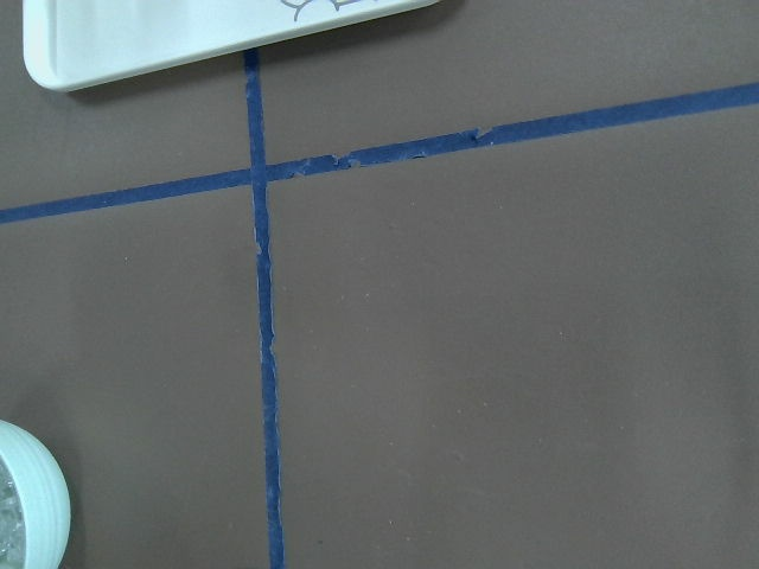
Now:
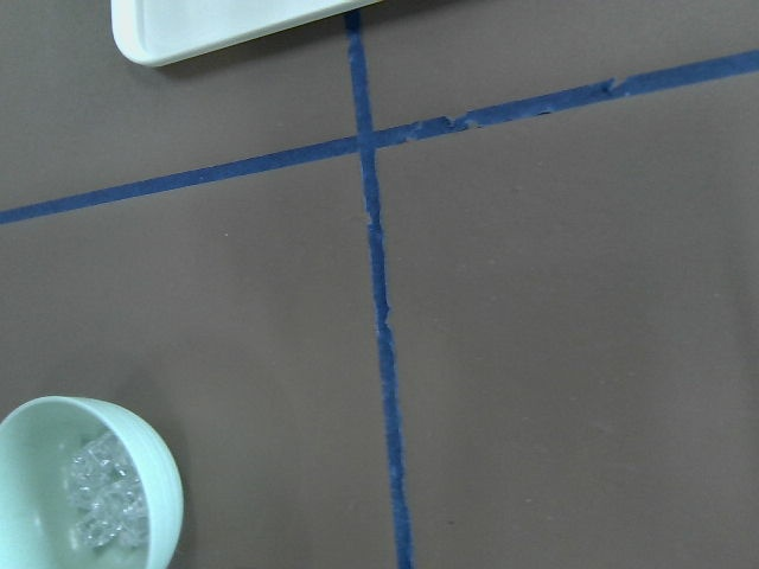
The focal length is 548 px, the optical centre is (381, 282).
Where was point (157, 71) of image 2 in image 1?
[67, 96]
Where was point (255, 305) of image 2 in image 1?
[149, 327]
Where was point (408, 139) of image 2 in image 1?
[297, 174]
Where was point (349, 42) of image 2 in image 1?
[247, 78]
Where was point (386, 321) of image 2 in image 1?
[270, 348]
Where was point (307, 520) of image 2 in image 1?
[190, 540]
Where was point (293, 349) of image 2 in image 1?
[183, 371]
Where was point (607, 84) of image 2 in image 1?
[475, 133]
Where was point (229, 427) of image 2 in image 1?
[120, 446]
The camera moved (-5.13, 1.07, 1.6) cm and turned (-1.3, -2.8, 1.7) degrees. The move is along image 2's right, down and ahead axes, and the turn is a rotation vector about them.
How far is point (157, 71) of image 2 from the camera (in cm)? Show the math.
Match in image 1: (67, 96)
Lens distortion: small
With the camera's turn undone = (67, 96) rotated by (1.3, 2.8, -1.7) degrees = (94, 96)
Shift in x = 94 − 157 = -63 px
Pixels from centre = 94 − 381 = -287 px
Depth = (focal length × move right − pixels from centre × move ahead) / shift = (548 × (-5.13) − (-287) × 1.6) / (-63) = (-2811.24 − (-459.2)) / (-63) = -2352.04 / (-63) = 37.3 cm
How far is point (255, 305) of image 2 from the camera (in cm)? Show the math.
Match in image 1: (149, 327)
Lens distortion: small
With the camera's turn undone = (149, 327) rotated by (1.3, 2.8, -1.7) degrees = (182, 320)
Shift in x = 182 − 255 = -73 px
Pixels from centre = 182 − 381 = -199 px
Depth = (focal length × move right − pixels from centre × move ahead) / shift = (548 × (-5.13) − (-199) × 1.6) / (-73) = (-2811.24 − (-318.4)) / (-73) = -2492.84 / (-73) = 34.1 cm
